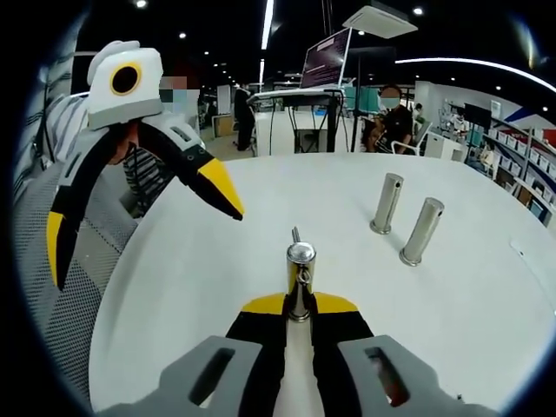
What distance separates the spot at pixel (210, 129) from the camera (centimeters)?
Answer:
427.3 cm
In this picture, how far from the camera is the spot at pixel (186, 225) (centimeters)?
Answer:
20.1 cm
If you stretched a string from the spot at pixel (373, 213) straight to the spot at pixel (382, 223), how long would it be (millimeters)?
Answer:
42 mm
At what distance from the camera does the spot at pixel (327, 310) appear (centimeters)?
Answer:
8.4 cm
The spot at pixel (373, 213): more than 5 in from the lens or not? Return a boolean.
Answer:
true
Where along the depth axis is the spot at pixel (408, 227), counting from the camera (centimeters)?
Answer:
19.3 cm
